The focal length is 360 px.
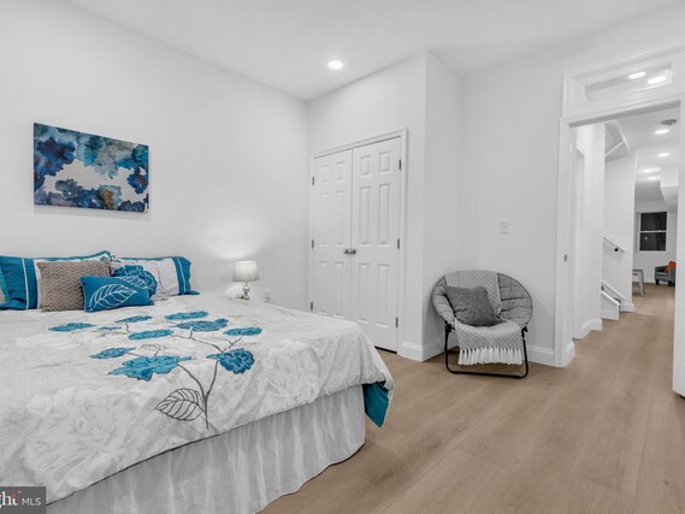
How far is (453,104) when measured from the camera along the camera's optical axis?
3715 mm

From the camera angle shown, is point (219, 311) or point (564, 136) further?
point (564, 136)

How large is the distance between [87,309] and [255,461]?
1.53 m

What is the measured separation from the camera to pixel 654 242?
11.5 meters

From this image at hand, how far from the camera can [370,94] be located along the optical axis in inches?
150

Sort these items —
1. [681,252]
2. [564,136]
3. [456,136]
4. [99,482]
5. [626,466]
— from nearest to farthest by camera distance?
[99,482] → [626,466] → [681,252] → [564,136] → [456,136]

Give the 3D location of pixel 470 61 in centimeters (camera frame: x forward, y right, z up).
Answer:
(352, 126, 192)

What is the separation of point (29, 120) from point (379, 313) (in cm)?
325

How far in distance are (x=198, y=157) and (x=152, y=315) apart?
193 cm

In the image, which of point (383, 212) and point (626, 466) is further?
point (383, 212)

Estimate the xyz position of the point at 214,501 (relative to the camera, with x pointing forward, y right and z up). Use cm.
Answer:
(134, -47, -91)

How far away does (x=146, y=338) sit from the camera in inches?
63.6

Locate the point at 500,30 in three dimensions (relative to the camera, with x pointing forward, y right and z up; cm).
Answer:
(302, 133, 191)

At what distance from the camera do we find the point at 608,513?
1426mm

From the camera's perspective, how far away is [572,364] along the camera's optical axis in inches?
130

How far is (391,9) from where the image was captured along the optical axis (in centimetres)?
278

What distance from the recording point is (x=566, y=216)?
3170 mm

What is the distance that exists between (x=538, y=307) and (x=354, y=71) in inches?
117

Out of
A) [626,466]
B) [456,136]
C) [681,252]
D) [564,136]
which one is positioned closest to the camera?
[626,466]

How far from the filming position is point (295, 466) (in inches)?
62.6

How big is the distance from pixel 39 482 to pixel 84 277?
5.54 ft

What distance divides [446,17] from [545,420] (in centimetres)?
303

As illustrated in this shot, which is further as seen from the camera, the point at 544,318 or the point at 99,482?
the point at 544,318
